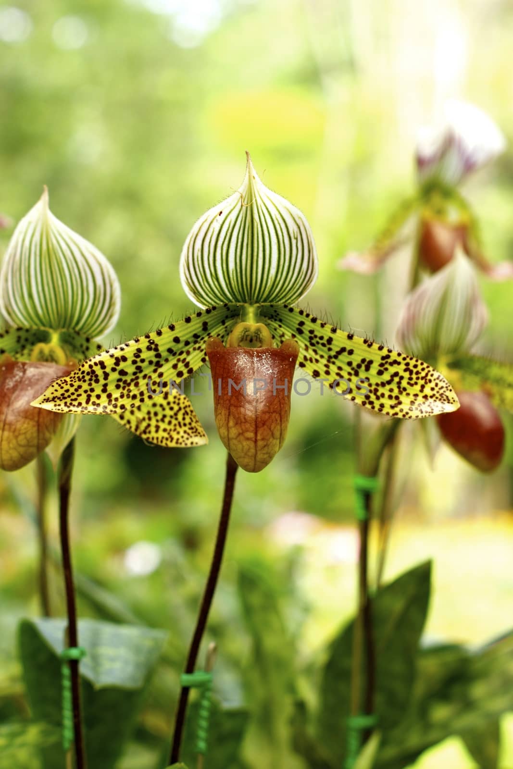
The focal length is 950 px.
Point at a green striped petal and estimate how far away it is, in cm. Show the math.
Location: (143, 378)
Endpoints: (32, 404), (240, 315)
Size in pixels = √((240 - 32)² + (404 - 315)²) = 226 px
Actual size ≈ 5.9 cm
Distance from the camera = focal length × actual size / size in pixels = 950 × 5.9 / 226 = 24.8 cm
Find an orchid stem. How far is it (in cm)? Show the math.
Location: (204, 603)
Endpoints: (171, 763), (234, 461)
Size in pixels = √((234 - 171)² + (763 - 461)²) = 309 px
Actual size ≈ 8.0 cm
Distance from the camera = focal length × actual size / size in pixels = 950 × 8.0 / 309 = 24.6 cm
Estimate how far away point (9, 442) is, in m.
0.240
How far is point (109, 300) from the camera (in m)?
0.255
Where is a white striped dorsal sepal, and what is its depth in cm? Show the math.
Location: (249, 250)
Endpoints: (180, 276), (309, 225)
Size in pixels = √((309 - 180)² + (276 - 225)²) = 139 px
Actual size ≈ 3.4 cm
Distance from the camera = focal length × actual size / size in pixels = 950 × 3.4 / 139 = 23.2 cm
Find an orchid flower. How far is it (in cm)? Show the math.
Location: (246, 342)
Endpoints: (34, 401), (431, 367)
Size in pixels = √((431 - 34)² + (401 - 367)²) = 398 px
Actual size ≈ 10.1 cm
Distance from the camera = focal length × actual size / size in pixels = 950 × 10.1 / 398 = 24.1 cm
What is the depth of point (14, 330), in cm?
26.2
